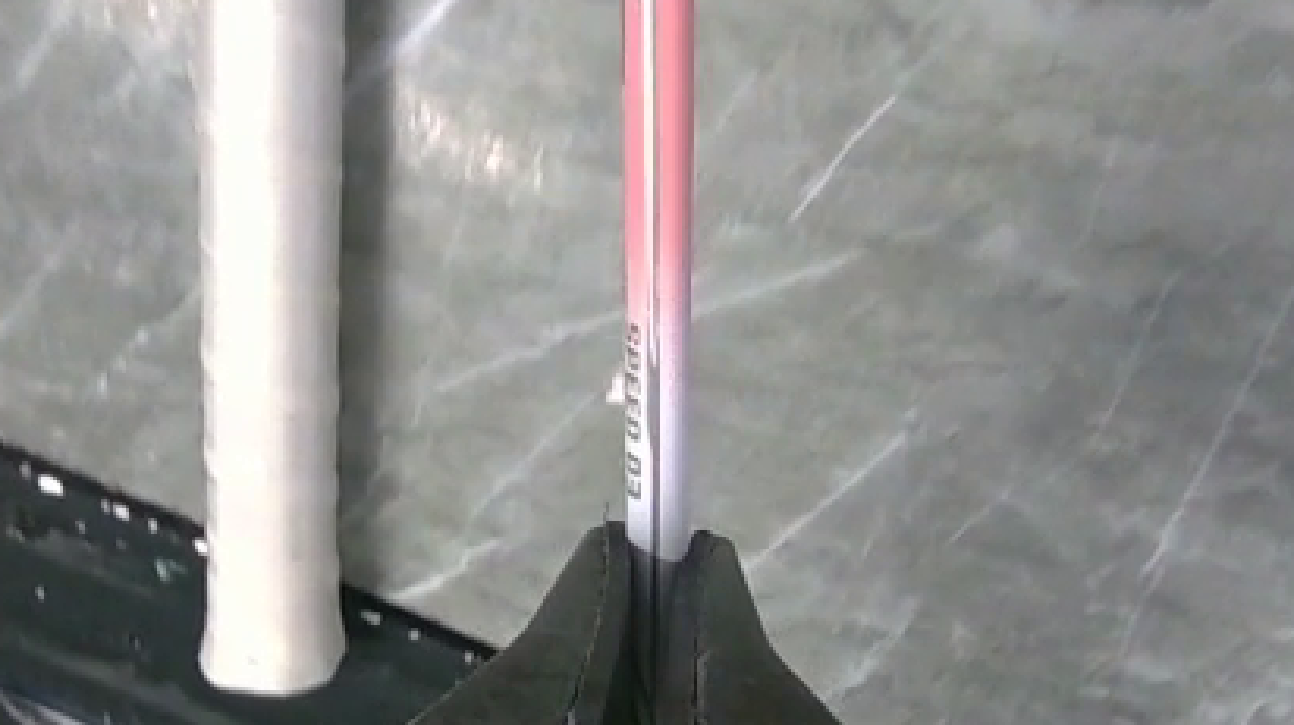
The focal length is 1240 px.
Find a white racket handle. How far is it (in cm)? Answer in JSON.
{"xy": [274, 64], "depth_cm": 22.1}
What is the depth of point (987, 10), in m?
0.227
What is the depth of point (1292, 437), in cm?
24.8
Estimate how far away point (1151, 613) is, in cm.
26.5
